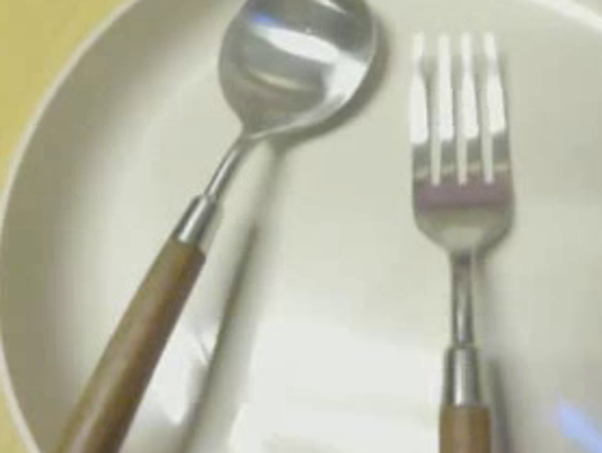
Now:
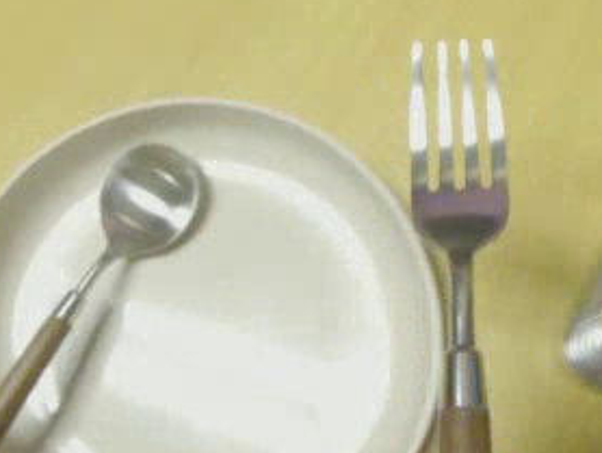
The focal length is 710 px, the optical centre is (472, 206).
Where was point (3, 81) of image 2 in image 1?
out of view
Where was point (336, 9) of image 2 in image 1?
out of view
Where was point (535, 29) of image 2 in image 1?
out of view
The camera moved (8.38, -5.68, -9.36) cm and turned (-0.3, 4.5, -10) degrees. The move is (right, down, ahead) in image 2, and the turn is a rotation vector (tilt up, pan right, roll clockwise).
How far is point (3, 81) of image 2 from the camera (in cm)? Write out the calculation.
Same point in image 1: out of view, so can't triangulate
Estimated depth ≈ 31.7 cm
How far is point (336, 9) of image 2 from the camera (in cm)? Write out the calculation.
Same point in image 1: out of view, so can't triangulate
Estimated depth ≈ 34.1 cm
